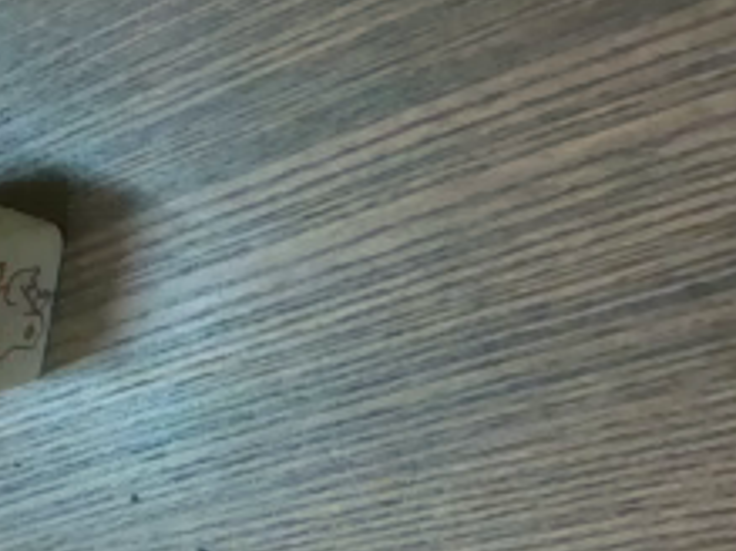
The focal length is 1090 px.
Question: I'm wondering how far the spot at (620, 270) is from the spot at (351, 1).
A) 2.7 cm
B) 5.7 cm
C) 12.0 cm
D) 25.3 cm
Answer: B)

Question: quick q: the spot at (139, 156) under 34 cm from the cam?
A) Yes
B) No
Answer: A)

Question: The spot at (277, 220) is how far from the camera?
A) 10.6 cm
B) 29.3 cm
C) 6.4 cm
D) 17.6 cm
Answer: D)

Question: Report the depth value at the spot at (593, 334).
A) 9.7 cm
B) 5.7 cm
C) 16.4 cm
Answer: C)

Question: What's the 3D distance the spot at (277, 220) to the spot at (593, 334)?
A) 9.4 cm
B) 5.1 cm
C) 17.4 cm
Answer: B)

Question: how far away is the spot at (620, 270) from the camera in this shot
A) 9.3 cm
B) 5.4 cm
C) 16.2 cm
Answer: C)

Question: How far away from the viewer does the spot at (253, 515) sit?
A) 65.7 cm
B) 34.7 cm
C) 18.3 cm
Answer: C)

